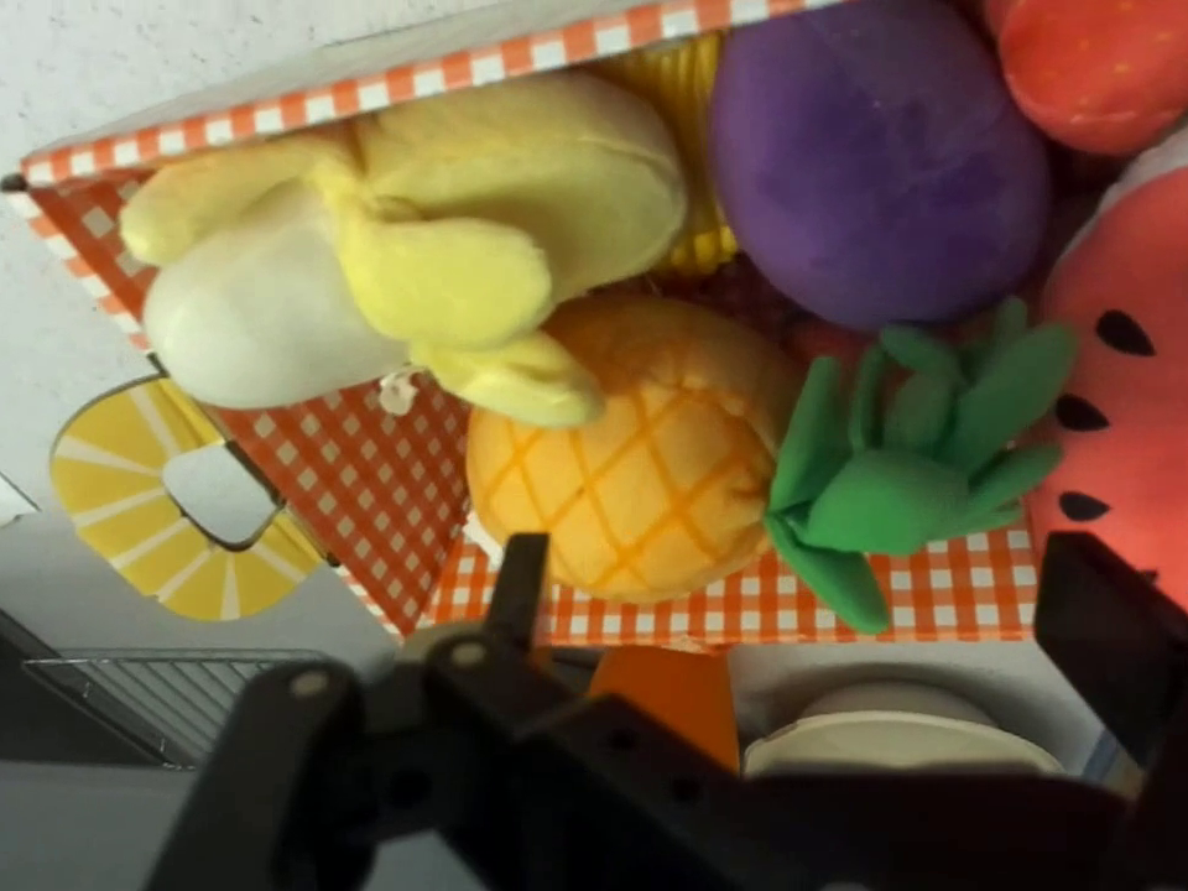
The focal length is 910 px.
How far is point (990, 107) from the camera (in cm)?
18.6
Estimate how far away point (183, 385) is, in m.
0.20
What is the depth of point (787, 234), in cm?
20.1
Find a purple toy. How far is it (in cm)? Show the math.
Pixel: (870, 160)
Edge pixels: (719, 201), (1036, 130)
Apparent size = sqrt((1036 - 719)^2 + (201 - 130)^2) = 325 px
Physical size ≈ 6.8 cm
Depth = focal length * physical size / apparent size = 910 * 6.8 / 325 = 19.0 cm
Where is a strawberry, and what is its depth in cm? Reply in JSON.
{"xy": [1130, 57], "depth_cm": 16.8}
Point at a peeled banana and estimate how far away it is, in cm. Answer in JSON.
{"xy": [514, 187], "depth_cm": 18.8}
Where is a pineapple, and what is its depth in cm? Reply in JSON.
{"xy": [623, 464], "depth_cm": 20.8}
